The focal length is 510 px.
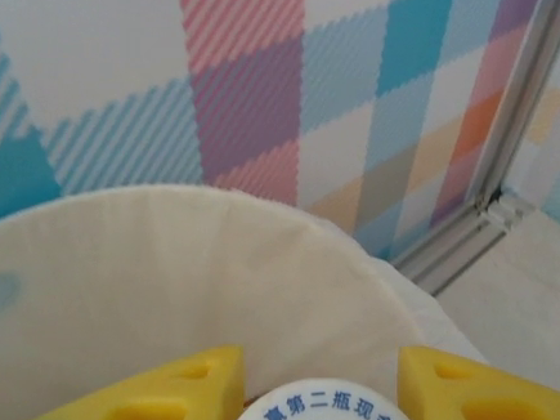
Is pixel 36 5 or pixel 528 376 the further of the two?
pixel 528 376

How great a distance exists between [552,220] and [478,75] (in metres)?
0.26

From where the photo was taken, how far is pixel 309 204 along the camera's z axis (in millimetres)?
461

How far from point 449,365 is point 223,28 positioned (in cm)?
25.0

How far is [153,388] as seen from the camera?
0.08 metres

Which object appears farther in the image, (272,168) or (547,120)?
(547,120)

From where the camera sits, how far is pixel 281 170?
1.319 ft

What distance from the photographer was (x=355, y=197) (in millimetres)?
513

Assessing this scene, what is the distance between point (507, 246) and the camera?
0.64 m

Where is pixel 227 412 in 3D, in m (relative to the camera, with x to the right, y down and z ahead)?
(-0.007, 0.029, 0.074)

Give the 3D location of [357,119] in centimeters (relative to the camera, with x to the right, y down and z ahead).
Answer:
(6.7, -7.9, 43.0)

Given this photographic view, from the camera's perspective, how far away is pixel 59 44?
0.769 feet

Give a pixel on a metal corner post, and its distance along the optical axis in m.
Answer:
(538,50), 0.569 m

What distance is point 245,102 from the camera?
0.33 meters

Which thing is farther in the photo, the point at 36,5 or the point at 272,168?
the point at 272,168

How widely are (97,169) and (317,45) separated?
0.546 feet

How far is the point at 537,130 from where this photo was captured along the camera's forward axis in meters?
0.65

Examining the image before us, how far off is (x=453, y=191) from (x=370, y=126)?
0.30 meters
